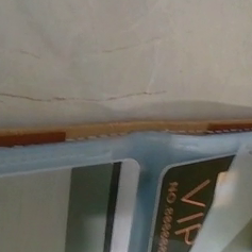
### Compute the depth of the point at <57, 151> in camera coordinates. I need it in cm.
9.3 centimetres.

### Please report the distance between the lens and the thin pale sheet at <221, 210>. I need it in cm.
11.8 centimetres.

### How much distance separates the camera from the point at <164, 16>? I need it in cm.
10.2 centimetres.

### What distance is the dark card at <184, 199> from the camera at? I need it in cm.
10.7 centimetres.

